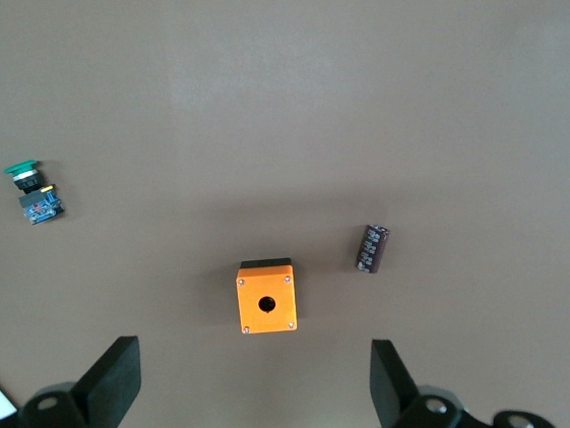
<question>distance the spot at x=44, y=316 and the spot at x=526, y=110
A: 41.9 centimeters B: 73.1 centimeters</question>
<answer>B: 73.1 centimeters</answer>
<question>Along the viewing direction, how far away is the spot at x=539, y=208?
A: 54.6 centimeters B: 23.6 centimeters C: 35.9 centimeters</question>
<answer>A: 54.6 centimeters</answer>
<question>How much farther from the viewer is the spot at x=367, y=373 than the spot at x=374, y=385?
A: 66.3 centimeters B: 46.1 centimeters</question>
<answer>B: 46.1 centimeters</answer>
<question>Measure how far the spot at x=539, y=208 and the spot at x=367, y=373 are from each other.
A: 24.4 centimeters B: 34.4 centimeters</question>
<answer>B: 34.4 centimeters</answer>
<question>How far is the spot at x=44, y=316 from where the picture was taken?
A: 56.9 centimeters B: 112.3 centimeters</question>
<answer>A: 56.9 centimeters</answer>
<question>In this picture, how far from the camera is the spot at x=526, y=110?
A: 30.0 centimeters B: 51.5 centimeters C: 17.5 centimeters</question>
<answer>B: 51.5 centimeters</answer>
<question>Give the depth of the spot at x=176, y=306 relative to the camera.
A: 56.9 centimeters B: 100.3 centimeters C: 176.7 centimeters</question>
<answer>A: 56.9 centimeters</answer>
<question>Guess how far the spot at x=101, y=186 is from the lens.
A: 52.8 centimeters B: 29.8 centimeters C: 93.5 centimeters</question>
<answer>A: 52.8 centimeters</answer>
